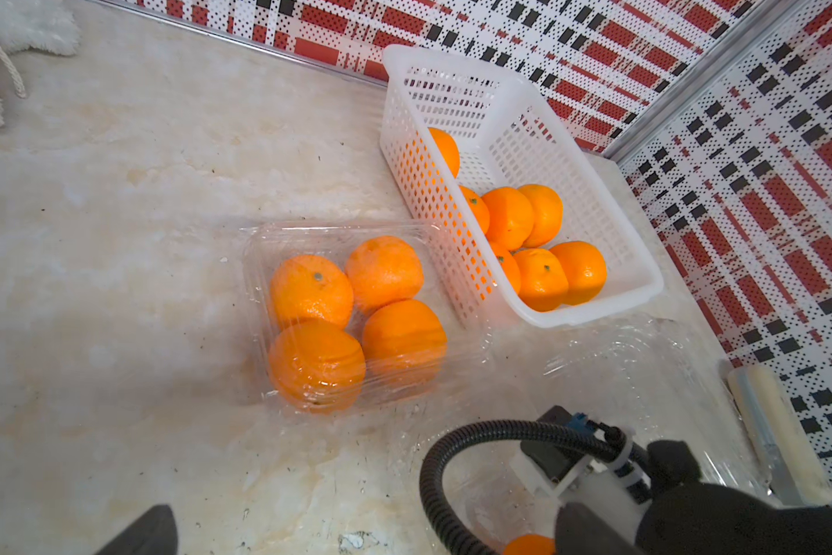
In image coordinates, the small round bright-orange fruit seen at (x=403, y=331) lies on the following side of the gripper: right.
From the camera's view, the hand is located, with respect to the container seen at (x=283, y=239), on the right.
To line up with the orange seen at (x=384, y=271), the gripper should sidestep right.
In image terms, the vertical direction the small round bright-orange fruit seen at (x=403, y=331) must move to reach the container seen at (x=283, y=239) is up.
